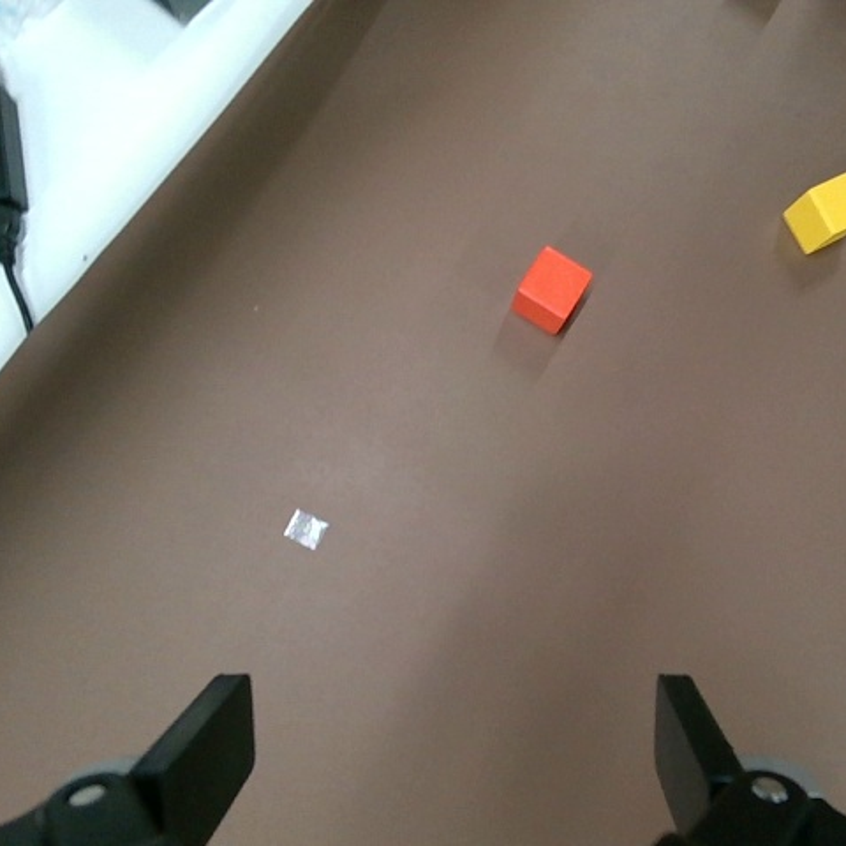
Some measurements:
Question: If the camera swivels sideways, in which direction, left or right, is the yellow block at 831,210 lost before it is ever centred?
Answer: left

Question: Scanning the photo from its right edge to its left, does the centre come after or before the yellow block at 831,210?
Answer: after

